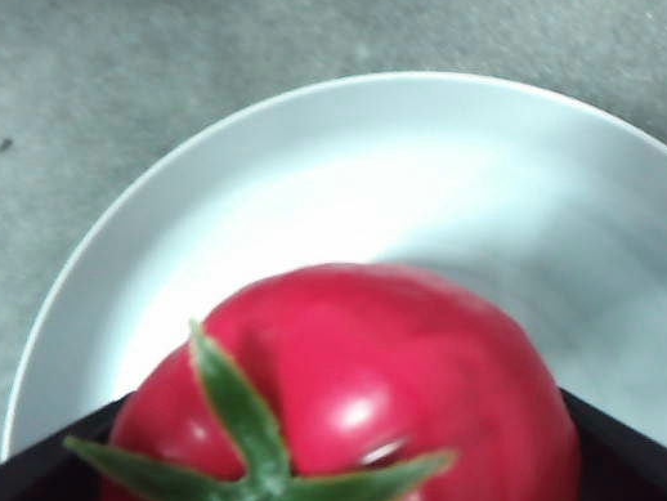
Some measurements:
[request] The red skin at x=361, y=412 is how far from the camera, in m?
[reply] 0.072
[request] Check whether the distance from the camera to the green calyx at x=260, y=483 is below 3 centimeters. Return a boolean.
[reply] false
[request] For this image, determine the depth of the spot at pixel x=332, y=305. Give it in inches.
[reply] 3.2
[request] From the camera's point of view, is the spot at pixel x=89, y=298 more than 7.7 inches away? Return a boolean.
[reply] false
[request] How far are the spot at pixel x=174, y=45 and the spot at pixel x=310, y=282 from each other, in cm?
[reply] 10.6
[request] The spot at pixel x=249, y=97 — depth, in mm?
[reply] 159
